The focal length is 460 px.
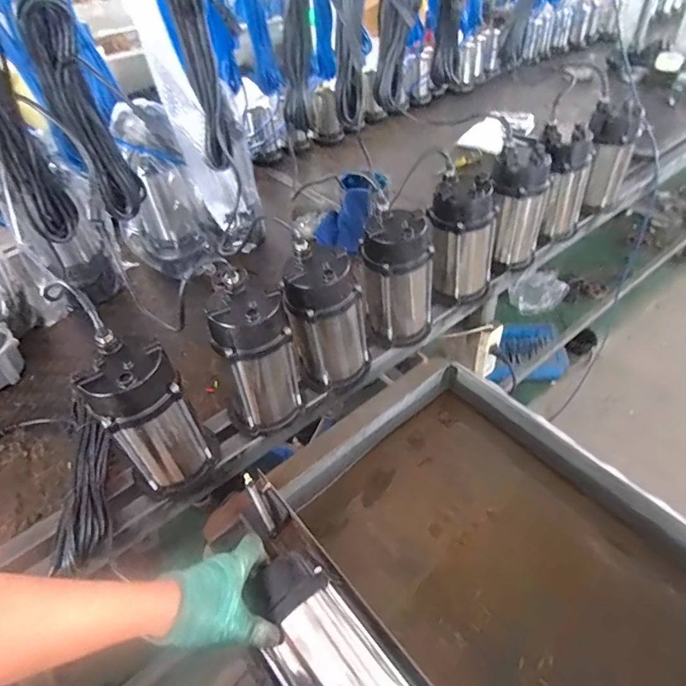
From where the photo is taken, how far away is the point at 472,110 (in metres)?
2.04

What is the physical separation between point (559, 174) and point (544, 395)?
1092mm

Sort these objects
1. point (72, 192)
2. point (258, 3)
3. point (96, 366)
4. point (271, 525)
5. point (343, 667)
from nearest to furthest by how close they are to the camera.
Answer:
point (343, 667) < point (96, 366) < point (271, 525) < point (72, 192) < point (258, 3)

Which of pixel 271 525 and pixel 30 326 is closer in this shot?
pixel 271 525

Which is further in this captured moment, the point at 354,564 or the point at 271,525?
the point at 354,564

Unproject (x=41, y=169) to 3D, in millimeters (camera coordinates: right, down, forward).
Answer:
(-493, -283, 753)

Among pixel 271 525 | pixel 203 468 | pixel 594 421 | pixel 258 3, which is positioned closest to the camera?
pixel 271 525

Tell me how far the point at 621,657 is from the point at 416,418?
1.659 ft

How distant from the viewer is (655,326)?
7.158 feet

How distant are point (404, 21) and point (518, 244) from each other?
1.756 ft

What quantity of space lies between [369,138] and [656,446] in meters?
1.66

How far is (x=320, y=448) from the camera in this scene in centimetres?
80.3

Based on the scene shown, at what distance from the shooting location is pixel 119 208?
856 mm

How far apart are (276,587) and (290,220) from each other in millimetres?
1028

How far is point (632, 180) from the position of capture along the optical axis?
4.688 feet

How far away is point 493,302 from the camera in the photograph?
1.15 m

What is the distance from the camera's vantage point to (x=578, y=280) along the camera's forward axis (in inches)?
92.19

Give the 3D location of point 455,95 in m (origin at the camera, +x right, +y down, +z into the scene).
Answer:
(0.505, -1.115, 2.077)

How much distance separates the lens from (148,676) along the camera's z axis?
1.16 meters

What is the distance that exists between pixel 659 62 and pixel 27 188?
2434 mm

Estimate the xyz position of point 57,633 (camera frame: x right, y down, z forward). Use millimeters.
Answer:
(-242, 247, 392)

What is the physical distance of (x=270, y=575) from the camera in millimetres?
551

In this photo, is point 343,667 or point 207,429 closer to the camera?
point 343,667
